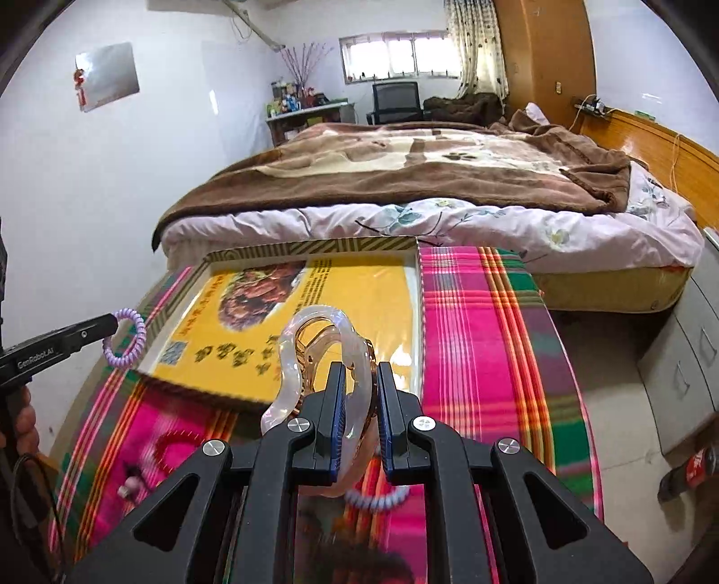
Estimate the distance between the camera and point column 311, row 275. Round it. Reply in plain English. Point column 311, row 275 sits about 36 centimetres away.
For point column 429, row 251 and point column 432, row 176, which is farther from the camera? Reply in plain English. Point column 432, row 176 is deeper.
Which has the larger distance to the camera, point column 207, row 481 or point column 469, row 104? Reply in plain English. Looks like point column 469, row 104.
